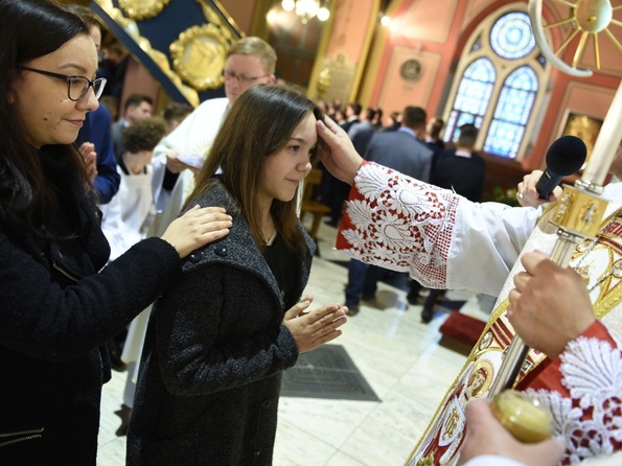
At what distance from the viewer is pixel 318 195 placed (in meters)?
10.6

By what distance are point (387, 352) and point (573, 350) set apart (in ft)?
12.7

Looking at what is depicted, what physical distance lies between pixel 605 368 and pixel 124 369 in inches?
123

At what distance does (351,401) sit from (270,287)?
248 cm

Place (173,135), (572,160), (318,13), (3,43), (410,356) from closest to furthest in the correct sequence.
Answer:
(3,43), (572,160), (173,135), (410,356), (318,13)

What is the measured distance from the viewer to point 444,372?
464 centimetres

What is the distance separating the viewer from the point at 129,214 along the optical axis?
3540mm

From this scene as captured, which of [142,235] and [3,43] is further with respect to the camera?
[142,235]

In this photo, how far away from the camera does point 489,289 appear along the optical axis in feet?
5.88

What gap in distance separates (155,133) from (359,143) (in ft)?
18.3

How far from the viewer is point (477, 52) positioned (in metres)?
13.6

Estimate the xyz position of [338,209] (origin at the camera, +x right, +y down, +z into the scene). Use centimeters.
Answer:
(49, -43, 978)

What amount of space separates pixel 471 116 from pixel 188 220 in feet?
44.2

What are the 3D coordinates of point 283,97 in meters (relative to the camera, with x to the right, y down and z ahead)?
(-0.09, -0.42, 1.69)

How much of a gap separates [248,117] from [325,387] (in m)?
2.66

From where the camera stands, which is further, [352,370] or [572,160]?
[352,370]

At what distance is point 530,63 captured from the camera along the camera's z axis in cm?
1325

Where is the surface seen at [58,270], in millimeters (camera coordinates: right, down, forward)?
(-608, 89, 1288)

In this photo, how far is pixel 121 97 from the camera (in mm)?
8627

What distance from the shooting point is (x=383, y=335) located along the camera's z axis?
16.9ft

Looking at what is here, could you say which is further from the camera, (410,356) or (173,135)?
(410,356)

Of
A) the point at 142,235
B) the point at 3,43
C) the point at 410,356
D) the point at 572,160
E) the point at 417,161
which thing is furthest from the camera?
the point at 417,161

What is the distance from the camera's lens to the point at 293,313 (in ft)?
5.60
